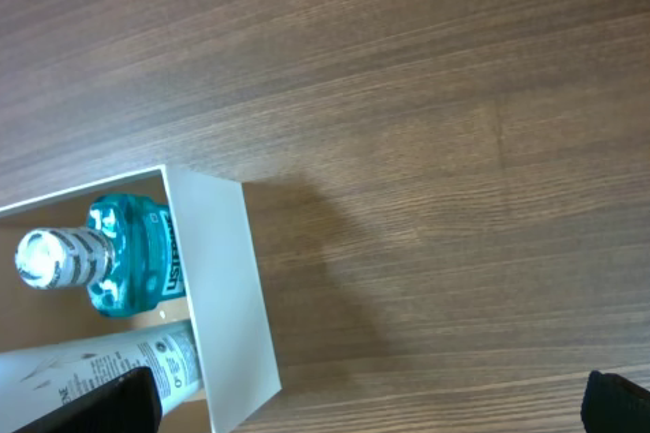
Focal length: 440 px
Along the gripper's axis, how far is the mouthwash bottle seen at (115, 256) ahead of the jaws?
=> 153 mm.
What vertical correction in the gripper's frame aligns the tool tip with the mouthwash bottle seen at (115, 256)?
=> 50 mm down.
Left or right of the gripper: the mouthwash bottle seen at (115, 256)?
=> Left.
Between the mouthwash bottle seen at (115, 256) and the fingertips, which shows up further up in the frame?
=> The mouthwash bottle seen at (115, 256).
